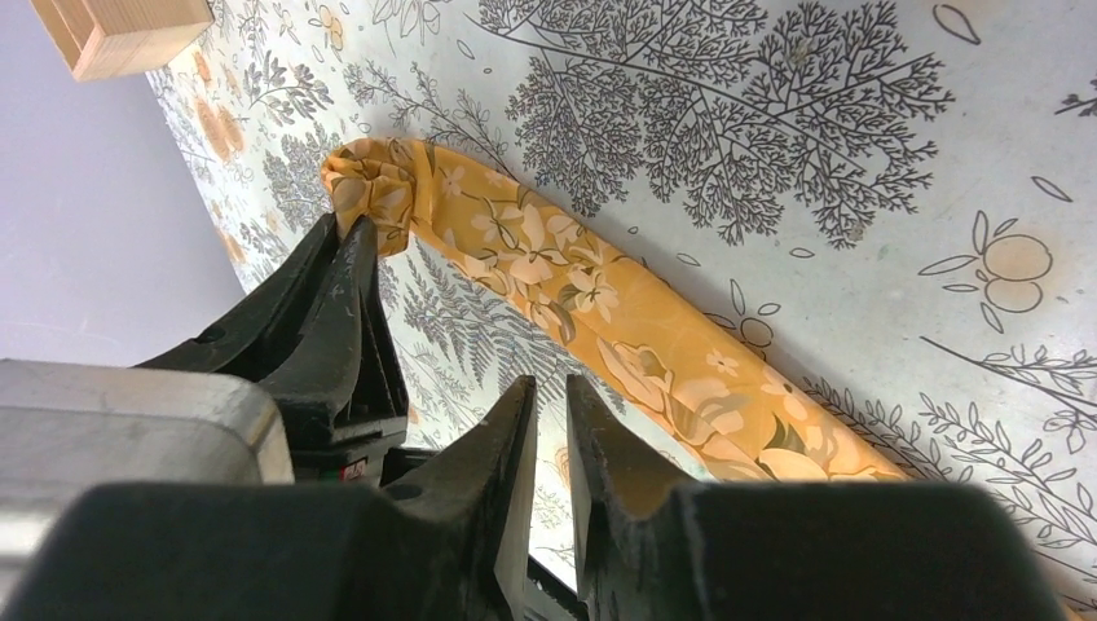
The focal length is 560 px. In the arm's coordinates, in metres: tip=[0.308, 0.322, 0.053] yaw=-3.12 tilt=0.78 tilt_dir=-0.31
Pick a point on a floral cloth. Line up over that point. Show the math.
Floral cloth: pixel (824, 154)
Spot straight below the gripper: (644, 316)
Gap right in the picture ≈ 0.038 m
Gap up in the picture ≈ 0.059 m
Picture right, in the arm's axes = (cos(yaw), sin(yaw)) = (cos(-3.12), sin(-3.12)) = (-1.000, -0.022)
Picture up, in the arm's axes = (-sin(yaw), cos(yaw)) = (0.022, -1.000)
Move = gap right · picture right + gap up · picture up = 0.038 · (-1.000, -0.022) + 0.059 · (0.022, -1.000) = (-0.037, -0.060) m
New position = tip + move = (0.308, 0.322) + (-0.037, -0.060) = (0.271, 0.262) m
Length of the move = √((-0.037)² + (-0.060)²) = 0.070 m
Already lined up (within 0.02 m)? 0.070 ≥ 0.02, so no
